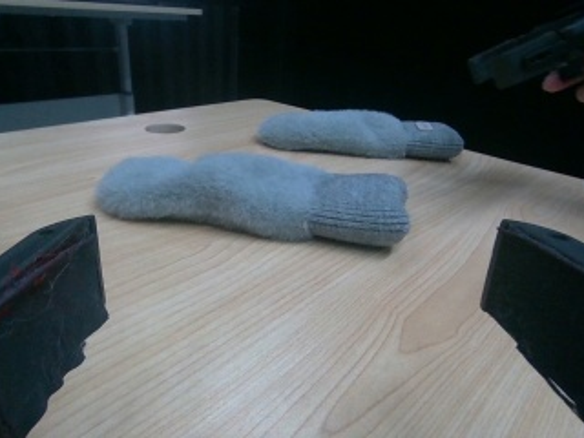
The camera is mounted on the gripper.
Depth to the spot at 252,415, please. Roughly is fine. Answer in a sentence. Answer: The camera sees the spot at 252,415 at a depth of 0.15m.
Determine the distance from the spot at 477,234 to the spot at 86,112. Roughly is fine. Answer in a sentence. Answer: A straight line from the spot at 477,234 to the spot at 86,112 would be 1.12m long.
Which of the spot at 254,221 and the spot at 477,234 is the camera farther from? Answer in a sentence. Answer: Out of the spot at 254,221 and the spot at 477,234, the one further from the camera is the spot at 477,234.
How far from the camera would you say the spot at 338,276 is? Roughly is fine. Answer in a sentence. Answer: In camera coordinates, the spot at 338,276 has a depth of 0.24m.
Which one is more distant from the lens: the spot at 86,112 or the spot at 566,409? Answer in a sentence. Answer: For the spot at 86,112 versus the spot at 566,409, the deeper object is the spot at 86,112.
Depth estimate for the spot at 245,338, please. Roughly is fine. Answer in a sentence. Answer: The spot at 245,338 is at a depth of 0.18m.
